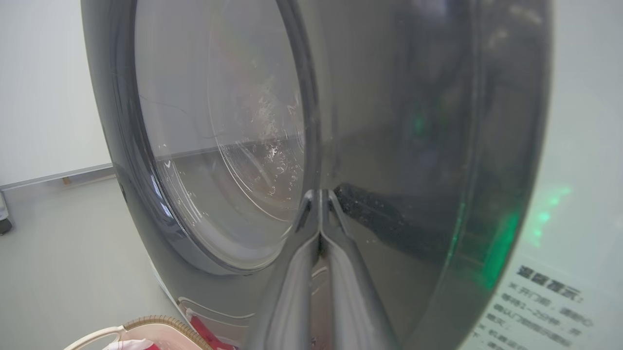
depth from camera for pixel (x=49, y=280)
53.7 cm
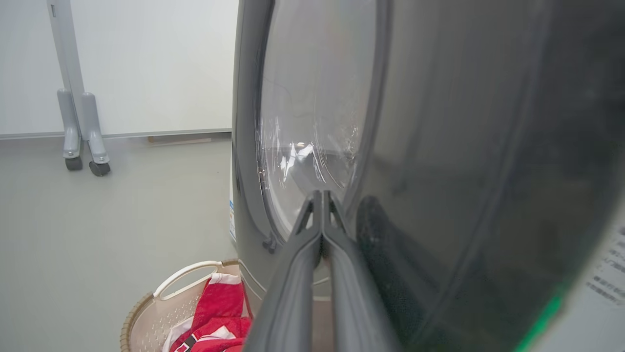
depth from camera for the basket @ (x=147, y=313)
33.7 cm
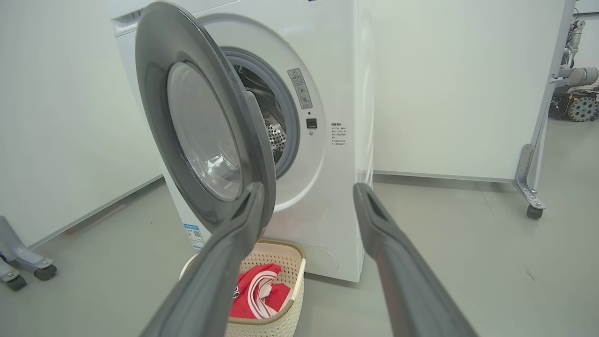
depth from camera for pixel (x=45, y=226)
88.7 cm
